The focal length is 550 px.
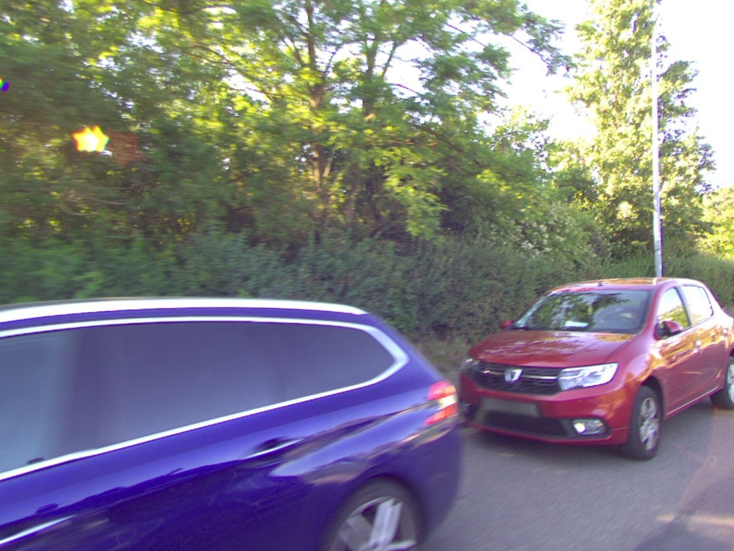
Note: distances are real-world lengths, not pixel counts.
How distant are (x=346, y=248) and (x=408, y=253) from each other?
2279mm

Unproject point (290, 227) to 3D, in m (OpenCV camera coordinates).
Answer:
(-1.04, -0.64, 7.47)

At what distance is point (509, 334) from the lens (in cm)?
550

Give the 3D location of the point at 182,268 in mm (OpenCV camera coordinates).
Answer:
(-2245, -84, 6633)

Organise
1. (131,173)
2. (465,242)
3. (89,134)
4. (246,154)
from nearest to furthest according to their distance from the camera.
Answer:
(89,134), (131,173), (246,154), (465,242)

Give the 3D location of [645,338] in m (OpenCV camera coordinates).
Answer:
(2.44, 0.53, 4.94)

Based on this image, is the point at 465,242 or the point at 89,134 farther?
the point at 465,242

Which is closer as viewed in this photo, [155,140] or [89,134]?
[89,134]

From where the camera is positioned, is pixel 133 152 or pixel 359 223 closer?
pixel 133 152

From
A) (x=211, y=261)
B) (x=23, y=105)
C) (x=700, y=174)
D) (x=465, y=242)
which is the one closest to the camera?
(x=23, y=105)

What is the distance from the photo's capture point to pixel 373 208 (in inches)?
389

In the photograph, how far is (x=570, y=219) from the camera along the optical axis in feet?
43.8

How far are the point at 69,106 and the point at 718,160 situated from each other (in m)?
35.2

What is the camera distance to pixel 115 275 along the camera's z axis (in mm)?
5758

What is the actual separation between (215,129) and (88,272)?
2.36 meters

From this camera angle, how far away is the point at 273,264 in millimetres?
7196

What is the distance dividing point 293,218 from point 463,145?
294 cm

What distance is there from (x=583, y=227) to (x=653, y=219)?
13.3 feet

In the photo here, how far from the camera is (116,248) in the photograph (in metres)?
6.35

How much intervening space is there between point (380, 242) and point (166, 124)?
15.0 ft

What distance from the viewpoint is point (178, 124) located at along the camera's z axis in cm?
605

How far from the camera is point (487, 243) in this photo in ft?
33.0

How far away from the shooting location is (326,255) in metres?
7.40
